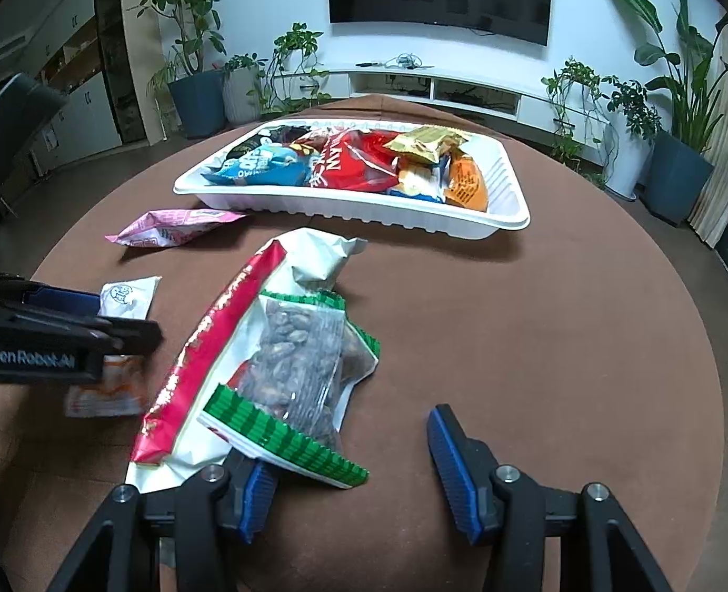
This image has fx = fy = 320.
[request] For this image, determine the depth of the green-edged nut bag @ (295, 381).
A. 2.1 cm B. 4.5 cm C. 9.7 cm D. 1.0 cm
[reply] C. 9.7 cm
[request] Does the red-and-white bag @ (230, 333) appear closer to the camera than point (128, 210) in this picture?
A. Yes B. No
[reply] A. Yes
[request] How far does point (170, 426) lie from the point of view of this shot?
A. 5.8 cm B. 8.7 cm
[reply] B. 8.7 cm
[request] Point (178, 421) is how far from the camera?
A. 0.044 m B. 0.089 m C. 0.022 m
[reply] B. 0.089 m
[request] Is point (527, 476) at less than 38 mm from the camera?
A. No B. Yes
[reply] A. No
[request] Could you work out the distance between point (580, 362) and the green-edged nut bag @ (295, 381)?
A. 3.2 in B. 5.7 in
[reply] B. 5.7 in
